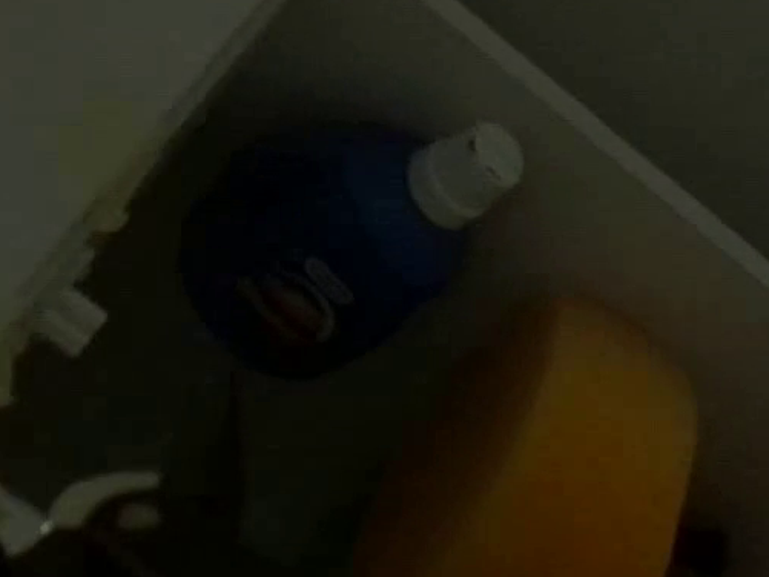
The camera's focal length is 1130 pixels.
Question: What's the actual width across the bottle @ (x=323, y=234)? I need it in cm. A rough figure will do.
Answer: 7

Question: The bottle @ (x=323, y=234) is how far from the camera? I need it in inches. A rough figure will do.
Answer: 13

